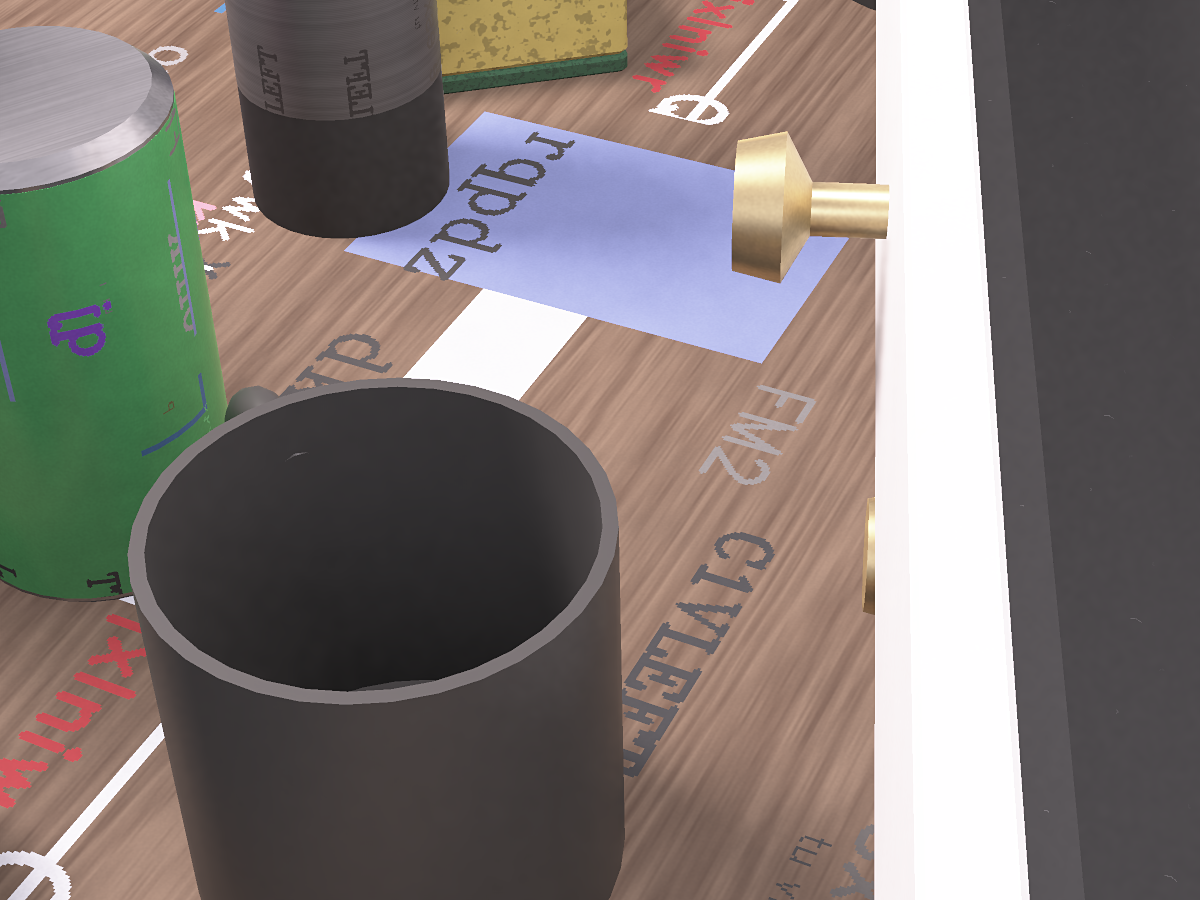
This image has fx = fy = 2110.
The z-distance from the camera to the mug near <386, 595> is 46 centimeters.
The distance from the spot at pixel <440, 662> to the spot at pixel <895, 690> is 21 centimeters.
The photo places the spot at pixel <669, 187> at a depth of 64 centimeters.
